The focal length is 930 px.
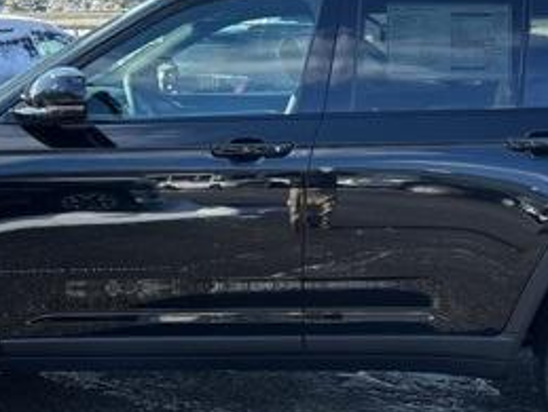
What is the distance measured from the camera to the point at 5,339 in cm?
347

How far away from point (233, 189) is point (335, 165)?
36 centimetres

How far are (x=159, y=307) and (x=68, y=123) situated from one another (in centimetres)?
74

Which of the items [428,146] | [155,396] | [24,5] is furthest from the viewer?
[24,5]

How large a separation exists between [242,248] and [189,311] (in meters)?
0.32

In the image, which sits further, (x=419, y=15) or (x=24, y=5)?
(x=24, y=5)

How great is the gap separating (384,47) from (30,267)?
1.51 m

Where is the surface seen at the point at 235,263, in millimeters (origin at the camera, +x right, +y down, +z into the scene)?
(-137, 207, 3359)

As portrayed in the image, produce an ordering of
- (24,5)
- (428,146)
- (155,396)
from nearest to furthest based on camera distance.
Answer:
(428,146) → (155,396) → (24,5)

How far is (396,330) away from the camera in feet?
11.3

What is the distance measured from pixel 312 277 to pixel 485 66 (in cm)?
99

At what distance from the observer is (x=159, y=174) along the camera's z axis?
3.29m

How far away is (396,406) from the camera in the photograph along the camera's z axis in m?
4.10

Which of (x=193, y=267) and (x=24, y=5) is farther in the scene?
(x=24, y=5)

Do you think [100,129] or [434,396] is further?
[434,396]

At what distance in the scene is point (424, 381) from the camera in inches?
173

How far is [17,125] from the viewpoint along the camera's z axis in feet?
11.0

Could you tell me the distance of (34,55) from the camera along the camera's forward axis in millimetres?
10558

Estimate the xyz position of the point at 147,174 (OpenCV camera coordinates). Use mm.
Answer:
(-445, -110, 3286)

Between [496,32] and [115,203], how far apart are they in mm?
1514

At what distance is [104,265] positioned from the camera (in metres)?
3.37

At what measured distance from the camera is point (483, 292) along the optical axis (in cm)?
337

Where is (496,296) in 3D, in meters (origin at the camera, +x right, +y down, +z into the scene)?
(0.81, 0.33, 3.37)
